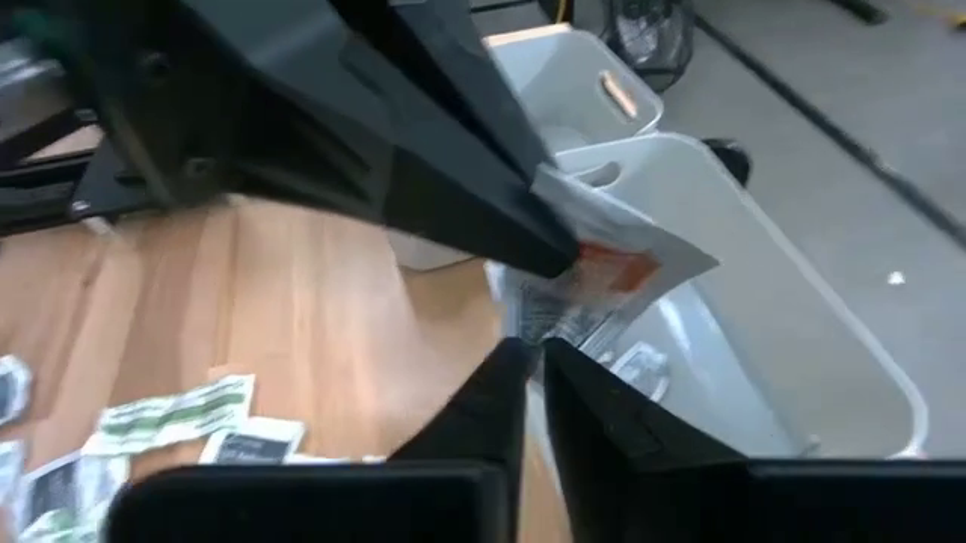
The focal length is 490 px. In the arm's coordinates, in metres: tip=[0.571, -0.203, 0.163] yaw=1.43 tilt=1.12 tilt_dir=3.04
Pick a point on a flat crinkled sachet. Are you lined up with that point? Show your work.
Flat crinkled sachet: at (612, 272)
Where the gripper would land, going straight down: (539, 354)
Error right in the picture ≈ 0.015 m
Error up in the picture ≈ 0.005 m
Picture right, in the arm's axes = (cos(yaw), sin(yaw)) = (cos(1.43), sin(1.43)) = (0.140, 0.990)
Picture up, in the arm's axes = (-sin(yaw), cos(yaw)) = (-0.990, 0.140)
Move = error right × picture right + error up × picture up = 0.015 × (0.140, 0.990) + 0.005 × (-0.990, 0.140) = (-0.003, 0.016) m
Target = tip + move = (0.571, -0.203) + (-0.003, 0.016) = (0.568, -0.187) m
Length of the move = √((-0.003)² + 0.016²) = 0.016 m
Lined up (within 0.02 m)? 0.016 < 0.02, so yes
